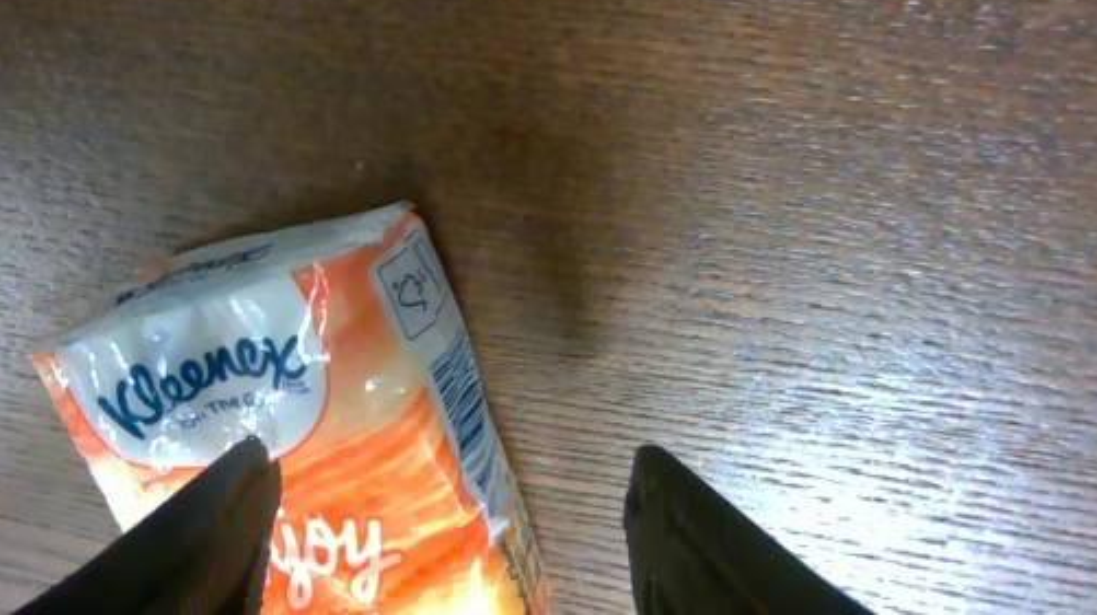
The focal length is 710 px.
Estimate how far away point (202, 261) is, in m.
0.110
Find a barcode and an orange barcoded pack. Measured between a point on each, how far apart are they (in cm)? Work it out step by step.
Barcode: at (456, 373), depth: about 10.4 cm
Orange barcoded pack: at (285, 340), depth: about 9.1 cm
Difference in the image plane: about 2.3 cm
Depth difference = 10.4 - 9.1 = 1.3 cm
Total distance = sqrt(difference in the image plane^2 + depth difference^2) = sqrt(2.3^2 + 1.3^2) = 2.6 cm
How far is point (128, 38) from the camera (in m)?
0.110
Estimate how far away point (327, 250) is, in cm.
9.2
